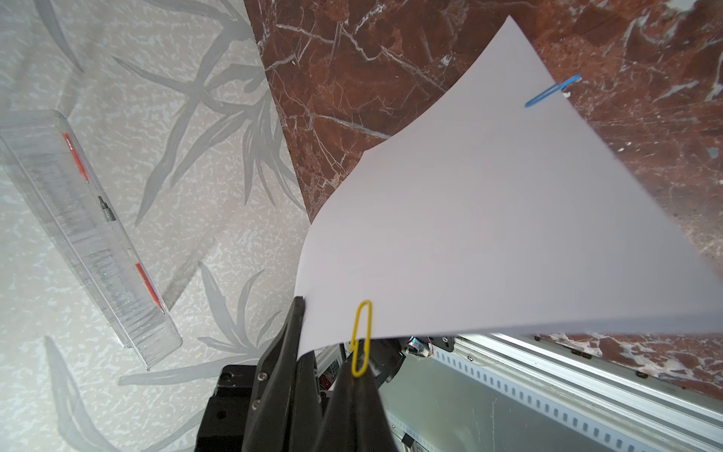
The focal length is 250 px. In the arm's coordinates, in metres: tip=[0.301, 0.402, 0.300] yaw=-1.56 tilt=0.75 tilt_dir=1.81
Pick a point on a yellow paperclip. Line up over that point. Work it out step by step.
Yellow paperclip: at (357, 374)
Where the gripper would land: (540, 154)
Offset right in the picture ≈ 0.005 m (measured in the arm's xy plane; from this camera angle, the point appears left of the landing spot)
Offset up in the picture ≈ 0.011 m (measured in the arm's xy plane; from this camera angle, the point appears below the landing spot)
Picture right, in the arm's axes = (cos(yaw), sin(yaw)) = (cos(-1.56), sin(-1.56)) = (0.011, -1.000)
Picture up, in the arm's axes = (-sin(yaw), cos(yaw)) = (1.000, 0.011)
Move = offset right × picture right + offset up × picture up = 0.005 × (0.011, -1.000) + 0.011 × (1.000, 0.011) = (0.011, -0.005) m
New position = tip + move = (0.301, 0.402) + (0.011, -0.005) = (0.312, 0.397) m
Distance to move = √(0.011² + (-0.005)²) = 0.012 m
Lined up before moving (within 0.02 m)? 0.012 < 0.02, so yes
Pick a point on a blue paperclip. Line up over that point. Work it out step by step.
Blue paperclip: at (573, 79)
Where the gripper would land: (540, 154)
Offset right in the picture ≈ 0.003 m
Offset up in the picture ≈ 0.067 m
Picture right, in the arm's axes = (cos(yaw), sin(yaw)) = (cos(-1.56), sin(-1.56)) = (0.011, -1.000)
Picture up, in the arm's axes = (-sin(yaw), cos(yaw)) = (1.000, 0.011)
Move = offset right × picture right + offset up × picture up = 0.003 × (0.011, -1.000) + 0.067 × (1.000, 0.011) = (0.067, -0.002) m
New position = tip + move = (0.301, 0.402) + (0.067, -0.002) = (0.368, 0.400) m
Distance to move = √(0.067² + (-0.002)²) = 0.067 m
Lined up before moving (within 0.02 m)? 0.067 ≥ 0.02, so no
